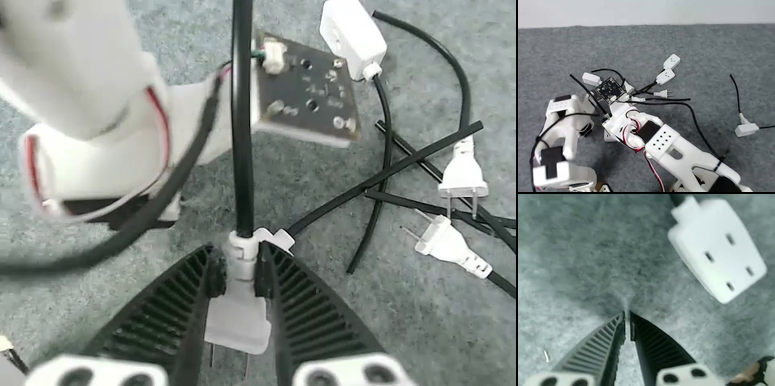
The white two-prong plug near [236, 318] and the spot at [310, 199] sit about 11.9 centimeters from each other.
From where the picture was taken, the spot at [47, 244] is about 24.1 centimeters away.
In this image, the depth of the white two-prong plug near [236, 318] is roughly 13.3 centimeters.
The estimated depth of the spot at [458, 137] from the camera is 22.4 centimeters.
